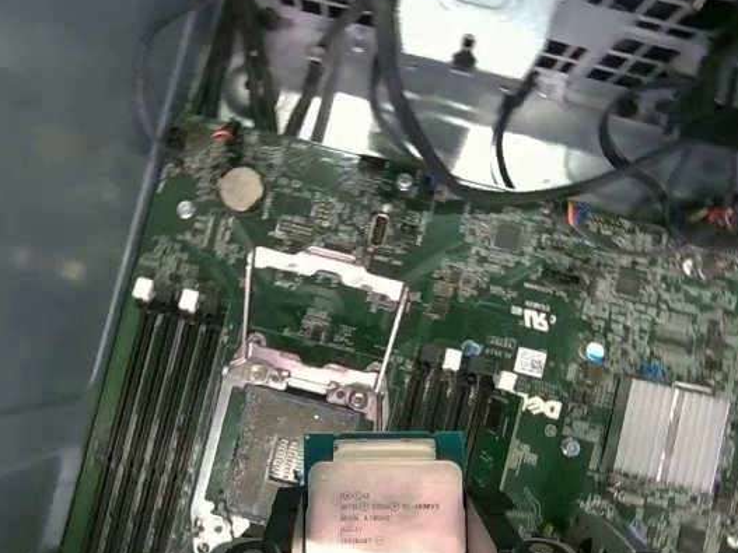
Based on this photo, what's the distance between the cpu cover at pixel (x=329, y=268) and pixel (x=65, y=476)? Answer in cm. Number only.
15.0
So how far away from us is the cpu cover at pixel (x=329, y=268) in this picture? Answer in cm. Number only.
25.4
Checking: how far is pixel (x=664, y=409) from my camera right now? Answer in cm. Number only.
24.2
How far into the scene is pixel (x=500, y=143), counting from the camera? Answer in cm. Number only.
26.4
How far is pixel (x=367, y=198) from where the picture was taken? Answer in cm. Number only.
25.7
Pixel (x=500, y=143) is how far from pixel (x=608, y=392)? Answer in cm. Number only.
12.4
